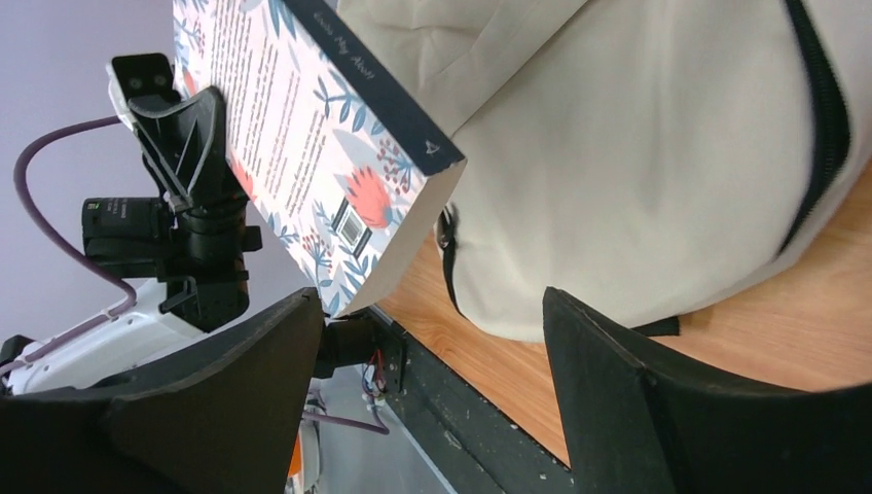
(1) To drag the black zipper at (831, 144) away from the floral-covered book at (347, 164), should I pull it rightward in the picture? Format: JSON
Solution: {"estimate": "yes"}
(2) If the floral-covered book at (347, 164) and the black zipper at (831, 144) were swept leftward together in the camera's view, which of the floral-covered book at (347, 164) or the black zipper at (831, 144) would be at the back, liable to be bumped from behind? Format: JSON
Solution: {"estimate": "the black zipper"}
